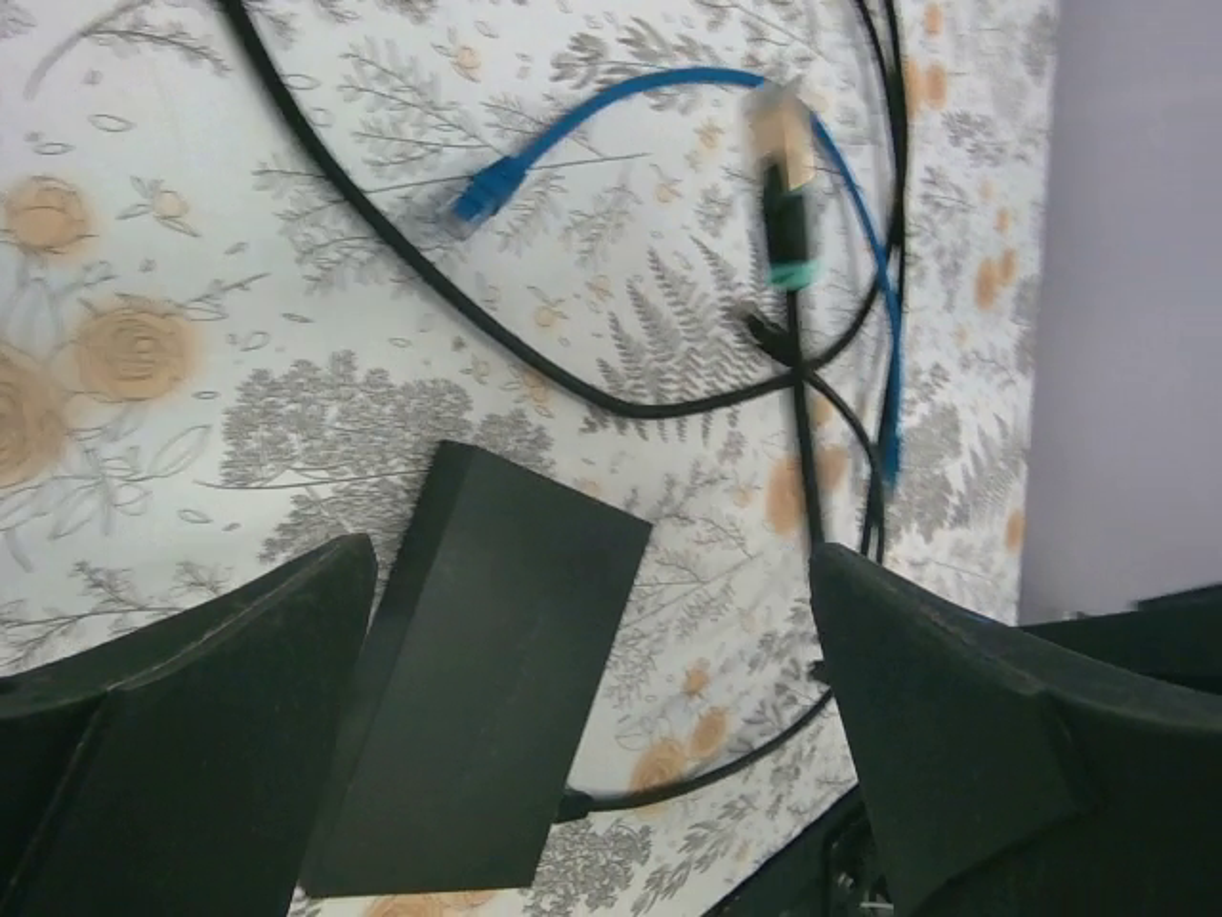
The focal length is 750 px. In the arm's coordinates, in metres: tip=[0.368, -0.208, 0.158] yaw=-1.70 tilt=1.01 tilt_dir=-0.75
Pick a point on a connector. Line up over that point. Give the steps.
Connector: at (489, 190)
Spot straight below the gripper: (314, 482)
Offset right in the image: about 0.058 m
Offset up in the image: about 0.101 m
Image right, in the arm's axes = (cos(yaw), sin(yaw)) = (cos(-1.70), sin(-1.70)) = (-0.129, -0.992)
Image up, in the arm's axes = (-sin(yaw), cos(yaw)) = (0.992, -0.129)
Move = offset right * image right + offset up * image up = 0.058 * (-0.129, -0.992) + 0.101 * (0.992, -0.129) = (0.093, -0.071) m
Goal = tip + move = (0.368, -0.208) + (0.093, -0.071) = (0.461, -0.279) m
Length of the move = sqrt(0.093^2 + (-0.071)^2) = 0.117 m
Lined up already (within 0.02 m)? 0.117 >= 0.02, so no
